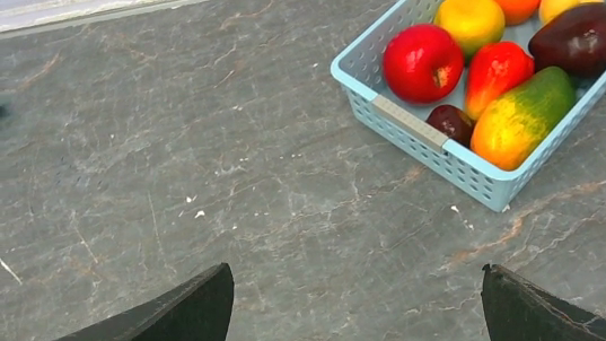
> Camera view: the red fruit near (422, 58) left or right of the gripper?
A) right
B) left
A) right
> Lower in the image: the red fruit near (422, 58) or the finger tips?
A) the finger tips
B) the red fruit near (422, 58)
A) the finger tips
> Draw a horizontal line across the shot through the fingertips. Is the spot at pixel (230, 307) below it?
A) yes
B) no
A) yes
